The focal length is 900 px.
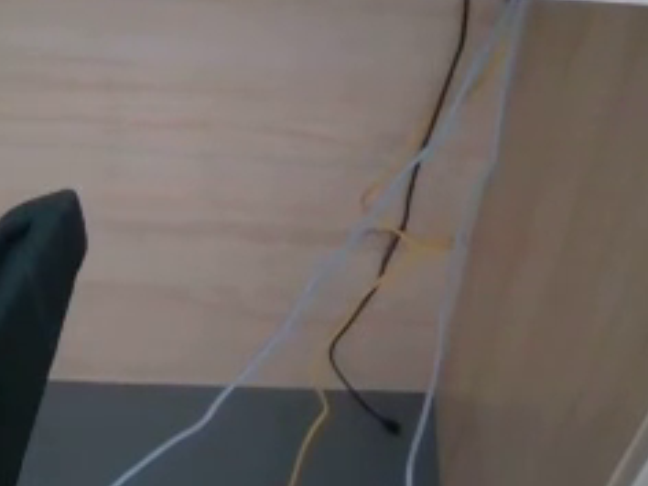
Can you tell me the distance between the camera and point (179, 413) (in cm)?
127.8

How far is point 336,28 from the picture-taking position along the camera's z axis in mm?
880

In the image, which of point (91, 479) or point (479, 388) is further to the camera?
point (91, 479)

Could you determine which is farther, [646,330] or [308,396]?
[308,396]

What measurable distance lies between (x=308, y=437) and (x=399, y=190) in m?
0.41

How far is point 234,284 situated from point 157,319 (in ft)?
0.42

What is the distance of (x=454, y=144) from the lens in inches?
38.20

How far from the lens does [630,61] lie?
59.1 cm

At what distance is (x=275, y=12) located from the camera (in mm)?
871

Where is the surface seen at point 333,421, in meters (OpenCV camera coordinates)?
(0.015, 0.250, 1.269)

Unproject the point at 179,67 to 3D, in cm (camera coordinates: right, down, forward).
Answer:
(-14.2, -17.4, 92.0)

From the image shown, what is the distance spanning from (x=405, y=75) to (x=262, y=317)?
420 millimetres

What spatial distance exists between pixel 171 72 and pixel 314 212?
0.774 ft

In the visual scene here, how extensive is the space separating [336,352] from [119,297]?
297 millimetres

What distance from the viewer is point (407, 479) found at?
1.22 metres

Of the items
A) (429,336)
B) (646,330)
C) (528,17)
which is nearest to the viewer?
(646,330)

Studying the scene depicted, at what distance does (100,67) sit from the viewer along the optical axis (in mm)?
924

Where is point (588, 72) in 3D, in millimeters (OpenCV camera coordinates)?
(198, -126, 673)

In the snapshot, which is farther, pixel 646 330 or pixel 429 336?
pixel 429 336

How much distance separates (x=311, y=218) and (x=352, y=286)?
0.420ft

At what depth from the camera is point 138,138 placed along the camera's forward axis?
987 millimetres

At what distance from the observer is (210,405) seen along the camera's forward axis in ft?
4.21

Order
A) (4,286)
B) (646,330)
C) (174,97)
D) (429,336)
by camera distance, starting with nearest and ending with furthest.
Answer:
1. (4,286)
2. (646,330)
3. (174,97)
4. (429,336)
